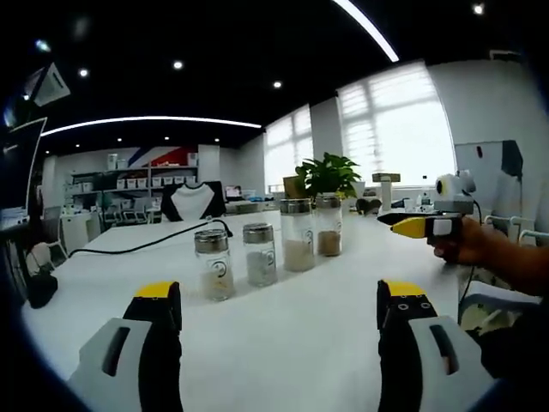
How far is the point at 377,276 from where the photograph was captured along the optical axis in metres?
0.234

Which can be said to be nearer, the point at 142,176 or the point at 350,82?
the point at 350,82

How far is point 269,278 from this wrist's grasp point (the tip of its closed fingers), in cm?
13.4

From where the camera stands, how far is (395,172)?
2017mm

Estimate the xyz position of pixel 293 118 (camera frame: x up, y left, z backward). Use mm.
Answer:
(1836, -295, -3524)

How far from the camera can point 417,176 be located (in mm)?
1782

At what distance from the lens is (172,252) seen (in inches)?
15.13

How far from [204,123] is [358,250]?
4.910 meters

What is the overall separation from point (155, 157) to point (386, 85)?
551.2 cm

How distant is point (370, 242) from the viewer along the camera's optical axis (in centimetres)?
41.6

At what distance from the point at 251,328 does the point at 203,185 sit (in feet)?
3.917

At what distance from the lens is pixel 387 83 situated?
1833 mm

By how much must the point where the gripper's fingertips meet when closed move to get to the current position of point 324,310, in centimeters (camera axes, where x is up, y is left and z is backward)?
(-6.8, -5.3, -5.0)

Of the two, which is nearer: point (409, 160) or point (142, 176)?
point (409, 160)

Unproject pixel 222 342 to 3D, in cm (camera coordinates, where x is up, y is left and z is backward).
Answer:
(-12.6, 5.3, -12.4)

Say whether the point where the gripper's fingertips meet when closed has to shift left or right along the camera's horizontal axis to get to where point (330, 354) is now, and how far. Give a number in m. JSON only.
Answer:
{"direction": "right", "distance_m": 0.044}

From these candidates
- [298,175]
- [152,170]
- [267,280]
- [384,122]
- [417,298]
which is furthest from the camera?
[152,170]

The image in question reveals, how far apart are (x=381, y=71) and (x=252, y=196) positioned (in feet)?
10.813

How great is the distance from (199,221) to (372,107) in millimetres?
2651

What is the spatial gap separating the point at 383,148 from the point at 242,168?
13.597 feet

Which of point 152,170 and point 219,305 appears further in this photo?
point 152,170

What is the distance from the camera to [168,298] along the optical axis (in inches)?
2.97

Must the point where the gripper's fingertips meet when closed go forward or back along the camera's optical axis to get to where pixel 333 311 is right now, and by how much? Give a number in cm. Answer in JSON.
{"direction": "forward", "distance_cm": 4.6}

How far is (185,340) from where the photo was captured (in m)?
0.117

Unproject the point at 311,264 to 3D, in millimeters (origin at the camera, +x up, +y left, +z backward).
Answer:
(-103, -55, -296)

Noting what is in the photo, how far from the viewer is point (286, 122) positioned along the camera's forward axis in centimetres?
372.8

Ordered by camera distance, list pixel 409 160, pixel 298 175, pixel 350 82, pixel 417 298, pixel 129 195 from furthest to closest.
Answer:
pixel 129 195 > pixel 350 82 > pixel 409 160 > pixel 298 175 > pixel 417 298
